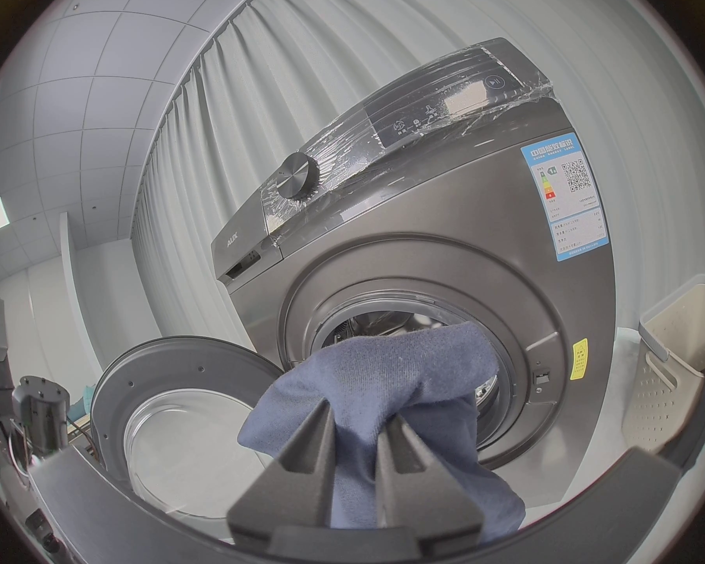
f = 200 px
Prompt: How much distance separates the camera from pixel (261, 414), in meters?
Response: I'd say 0.096 m.

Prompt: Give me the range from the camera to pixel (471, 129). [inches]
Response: That's 5.7 in.

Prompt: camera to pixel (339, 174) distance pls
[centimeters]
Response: Depth: 21.0 cm.

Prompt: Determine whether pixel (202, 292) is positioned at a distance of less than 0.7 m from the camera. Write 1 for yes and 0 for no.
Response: 0

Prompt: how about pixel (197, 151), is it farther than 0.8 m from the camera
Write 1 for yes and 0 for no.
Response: 1

